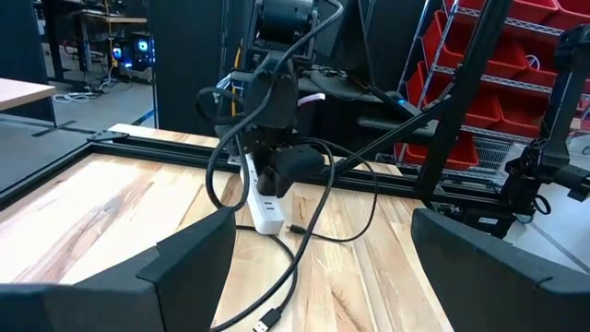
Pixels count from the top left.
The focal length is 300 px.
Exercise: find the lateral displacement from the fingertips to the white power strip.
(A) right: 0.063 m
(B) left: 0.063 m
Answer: (B)
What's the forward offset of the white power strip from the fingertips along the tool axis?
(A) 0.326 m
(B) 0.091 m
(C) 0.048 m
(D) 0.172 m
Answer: (A)
